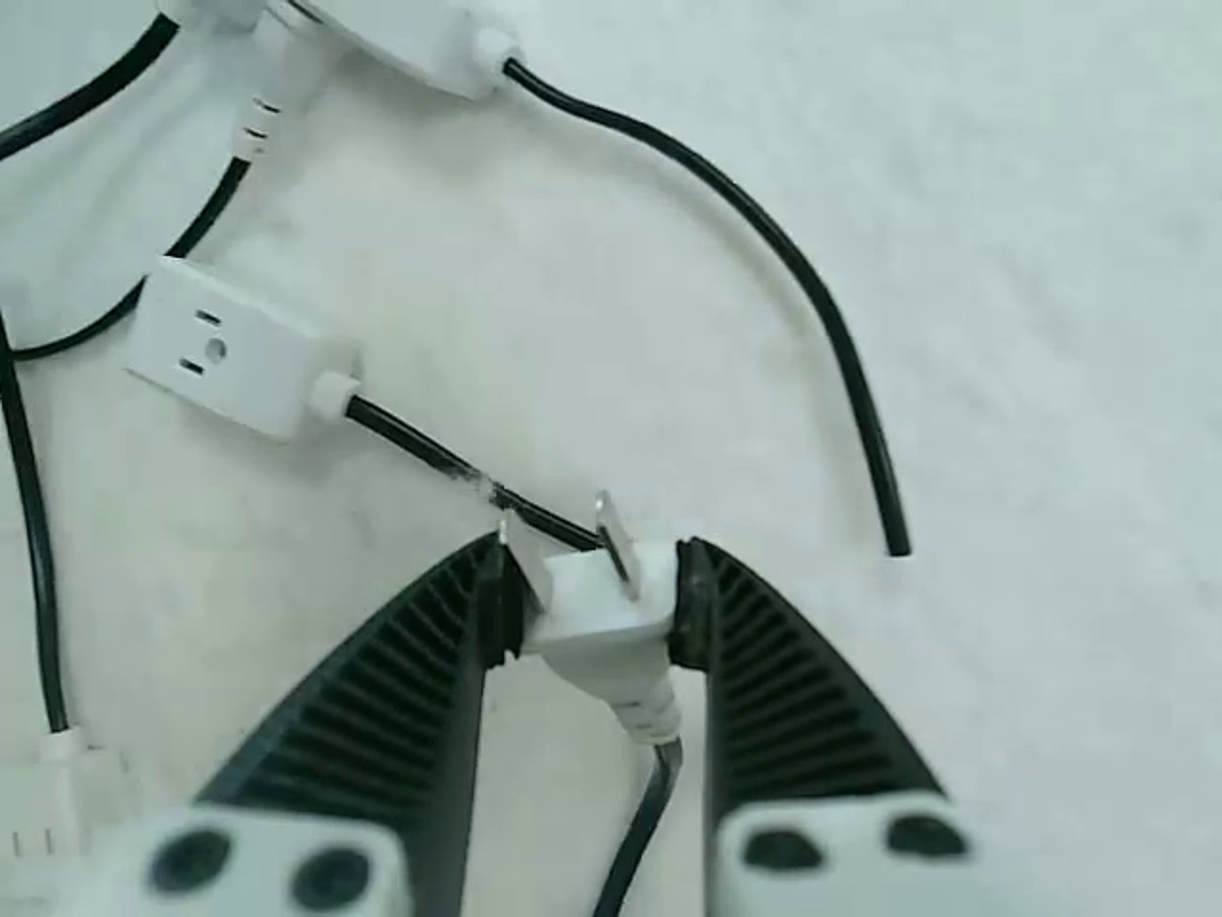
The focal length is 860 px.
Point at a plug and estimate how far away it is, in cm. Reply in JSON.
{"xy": [243, 358], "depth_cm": 19.8}
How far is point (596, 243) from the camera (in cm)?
19.3
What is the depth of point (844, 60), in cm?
17.6
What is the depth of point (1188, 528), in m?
0.159
